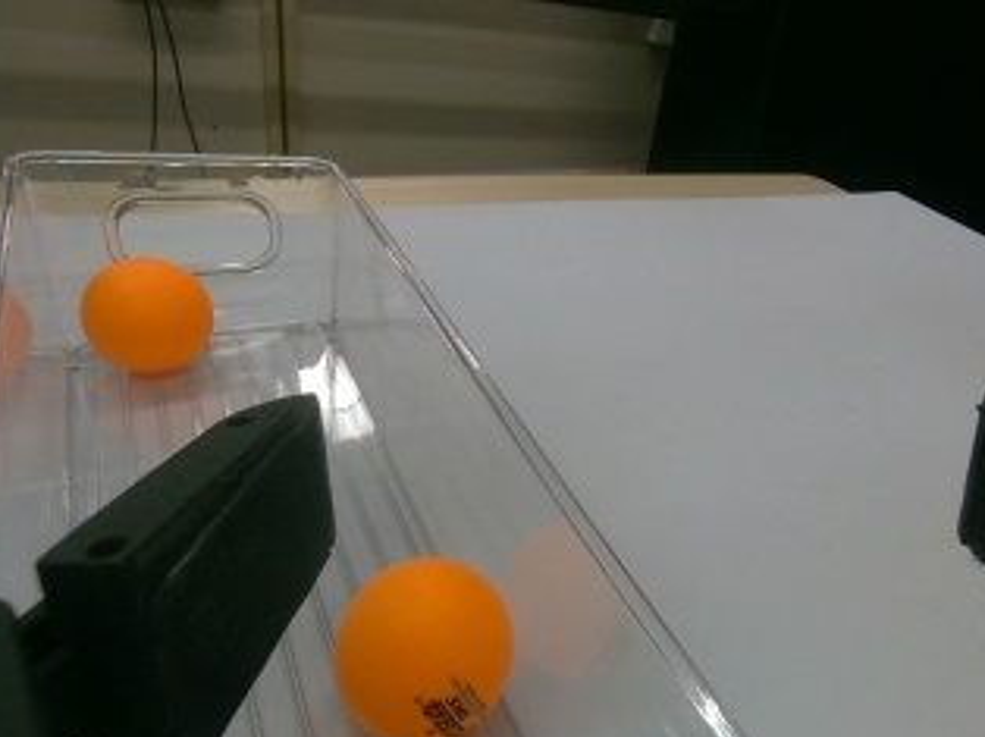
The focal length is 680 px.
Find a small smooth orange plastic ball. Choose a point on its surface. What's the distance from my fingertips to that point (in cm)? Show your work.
Where the fingertips would meet: pixel (635, 421), depth: about 11.4 cm
Small smooth orange plastic ball: pixel (421, 657), depth: about 14.2 cm
Forward = object depth - fingertip depth = 14.2 - 11.4 = 2.8 cm
Right of the fingertips: about -4.2 cm
Down from the fingertips: about 5.1 cm
Straight-line distance = sqrt(forward^2 + right^2 + down^2) = sqrt(2.8^2 + (-4.2)^2 + 5.1^2) = 7.2 cm
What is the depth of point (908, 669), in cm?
21.1
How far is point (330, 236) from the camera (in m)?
0.267
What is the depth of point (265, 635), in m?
0.070
